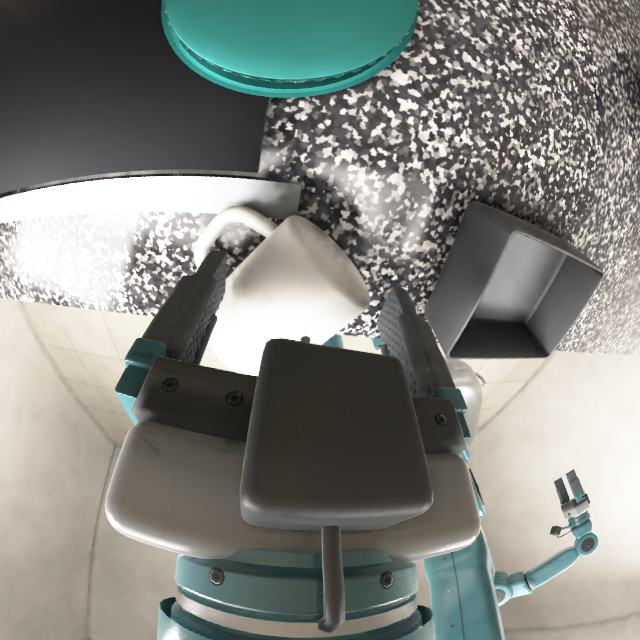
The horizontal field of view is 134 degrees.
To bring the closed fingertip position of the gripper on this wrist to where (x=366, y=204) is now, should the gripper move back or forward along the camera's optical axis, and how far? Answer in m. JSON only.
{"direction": "forward", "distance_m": 0.027}

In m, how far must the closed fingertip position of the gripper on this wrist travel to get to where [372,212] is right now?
0.082

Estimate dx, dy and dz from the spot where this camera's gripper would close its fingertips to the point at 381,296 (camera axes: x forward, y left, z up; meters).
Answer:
(0.082, -0.062, 0.002)

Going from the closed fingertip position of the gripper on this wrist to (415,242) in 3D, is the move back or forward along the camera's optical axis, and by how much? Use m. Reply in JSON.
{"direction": "forward", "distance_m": 0.049}

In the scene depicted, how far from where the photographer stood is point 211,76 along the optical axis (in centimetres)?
10.6

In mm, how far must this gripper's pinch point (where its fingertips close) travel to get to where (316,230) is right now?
44

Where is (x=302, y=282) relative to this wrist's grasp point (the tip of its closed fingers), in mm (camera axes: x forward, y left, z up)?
(-18, 2, 1)

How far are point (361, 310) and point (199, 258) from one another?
11.7 centimetres

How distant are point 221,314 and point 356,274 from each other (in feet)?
0.302

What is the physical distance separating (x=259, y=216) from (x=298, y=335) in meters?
0.078

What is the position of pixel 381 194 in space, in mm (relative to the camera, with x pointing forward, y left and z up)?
(179, -44, 90)

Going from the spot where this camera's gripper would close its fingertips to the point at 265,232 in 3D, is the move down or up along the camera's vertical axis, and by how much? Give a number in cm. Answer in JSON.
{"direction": "up", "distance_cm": 3.6}

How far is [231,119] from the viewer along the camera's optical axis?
13.2 cm

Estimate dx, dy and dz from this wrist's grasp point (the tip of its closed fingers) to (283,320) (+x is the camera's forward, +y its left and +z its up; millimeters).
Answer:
(-8, 13, -19)

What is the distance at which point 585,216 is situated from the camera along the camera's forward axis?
18.3 cm

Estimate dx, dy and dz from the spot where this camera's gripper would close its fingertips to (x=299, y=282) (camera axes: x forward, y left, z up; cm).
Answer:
(-1.8, 0.3, 0.1)

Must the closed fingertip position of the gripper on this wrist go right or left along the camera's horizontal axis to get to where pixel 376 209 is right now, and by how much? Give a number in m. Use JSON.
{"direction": "right", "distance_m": 0.048}

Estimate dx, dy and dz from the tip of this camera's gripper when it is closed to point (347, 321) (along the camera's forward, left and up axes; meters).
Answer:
(0.006, -0.024, -0.019)

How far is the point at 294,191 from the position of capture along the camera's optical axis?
0.165m

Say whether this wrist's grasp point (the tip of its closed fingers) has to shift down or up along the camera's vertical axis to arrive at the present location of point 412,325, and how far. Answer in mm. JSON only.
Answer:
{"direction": "down", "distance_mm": 21}
